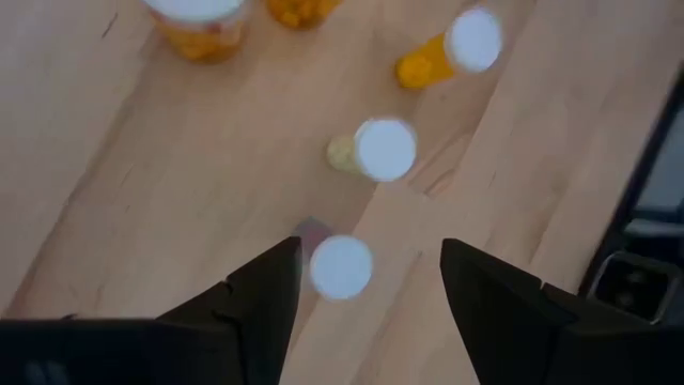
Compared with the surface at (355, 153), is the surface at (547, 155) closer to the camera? No
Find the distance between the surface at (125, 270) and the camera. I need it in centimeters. 17.6
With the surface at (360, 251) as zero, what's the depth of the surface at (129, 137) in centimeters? 2.2
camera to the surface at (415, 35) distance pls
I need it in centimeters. 21.4
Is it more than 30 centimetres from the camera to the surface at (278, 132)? No
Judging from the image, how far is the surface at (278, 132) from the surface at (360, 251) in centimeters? 8.6
